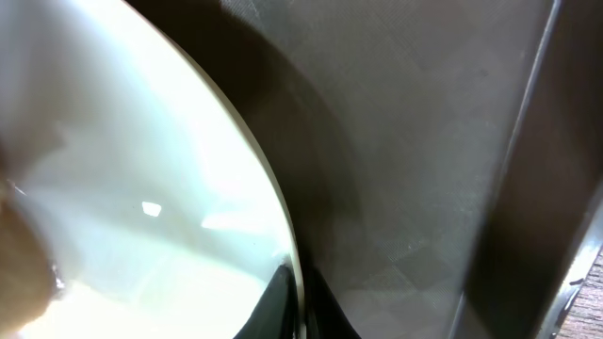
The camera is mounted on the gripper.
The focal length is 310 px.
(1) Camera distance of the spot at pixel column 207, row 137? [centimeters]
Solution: 8.8 centimeters
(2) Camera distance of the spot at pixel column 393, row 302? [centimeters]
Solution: 9.7 centimeters
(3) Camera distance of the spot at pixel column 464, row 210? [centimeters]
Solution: 8.0 centimeters
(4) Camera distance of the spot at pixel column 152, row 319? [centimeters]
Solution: 12.2 centimeters
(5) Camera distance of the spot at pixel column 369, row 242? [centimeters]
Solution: 9.0 centimeters
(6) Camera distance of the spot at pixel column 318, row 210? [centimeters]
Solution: 9.0 centimeters
